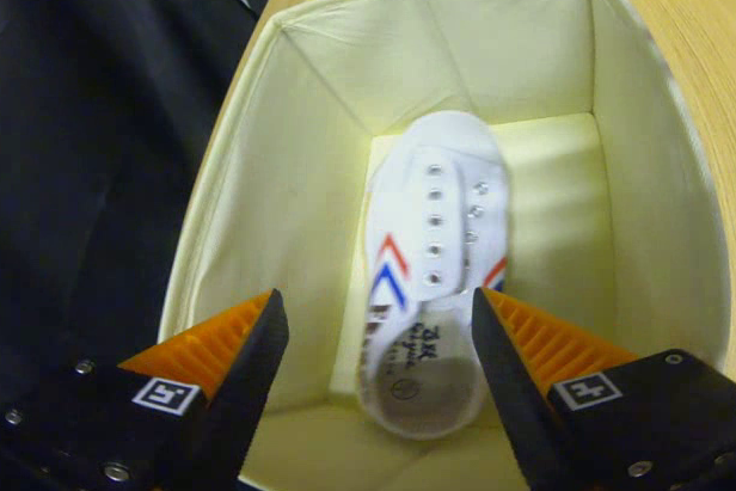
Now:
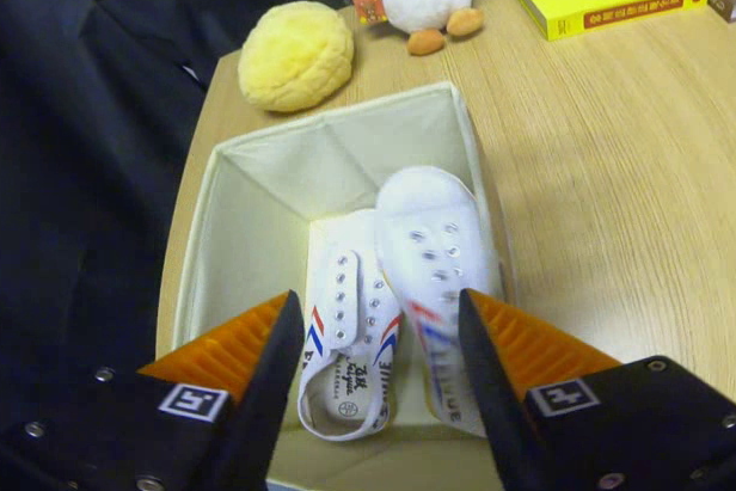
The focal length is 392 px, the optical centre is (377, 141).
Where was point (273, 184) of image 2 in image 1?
[336, 75]
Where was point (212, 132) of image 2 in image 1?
[264, 53]
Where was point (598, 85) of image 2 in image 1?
[702, 21]
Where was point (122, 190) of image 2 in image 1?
[160, 123]
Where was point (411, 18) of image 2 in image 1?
out of view
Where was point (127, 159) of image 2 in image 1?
[169, 91]
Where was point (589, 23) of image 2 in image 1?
out of view
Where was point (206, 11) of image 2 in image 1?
out of view
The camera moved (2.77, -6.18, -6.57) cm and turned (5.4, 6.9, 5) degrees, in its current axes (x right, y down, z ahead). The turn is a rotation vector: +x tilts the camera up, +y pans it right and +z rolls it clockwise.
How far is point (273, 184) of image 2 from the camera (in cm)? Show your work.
In image 1: (336, 75)
Lens distortion: too large to triangulate
Depth by eye ~ 32.4 cm
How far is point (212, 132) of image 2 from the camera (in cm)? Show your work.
In image 1: (264, 53)
Lens distortion: too large to triangulate
Depth by eye ~ 59.6 cm
